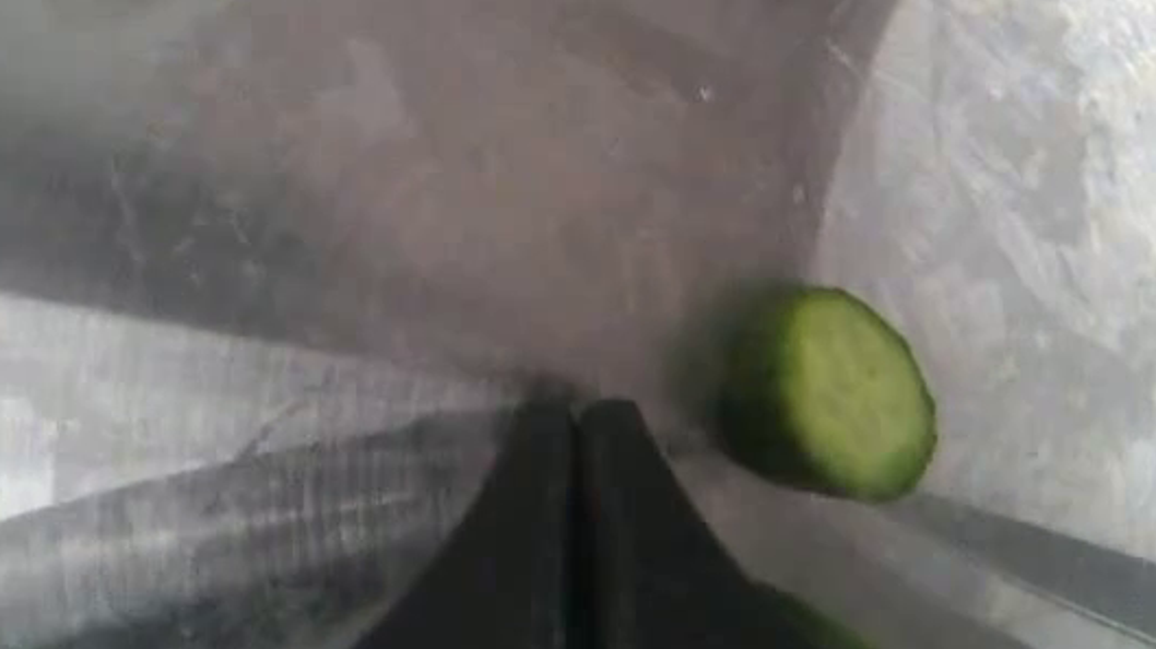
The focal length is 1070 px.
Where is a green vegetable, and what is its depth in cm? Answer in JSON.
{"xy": [824, 400], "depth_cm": 11.3}
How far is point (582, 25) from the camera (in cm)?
12.2
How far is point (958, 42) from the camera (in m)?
0.139
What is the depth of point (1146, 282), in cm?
14.6
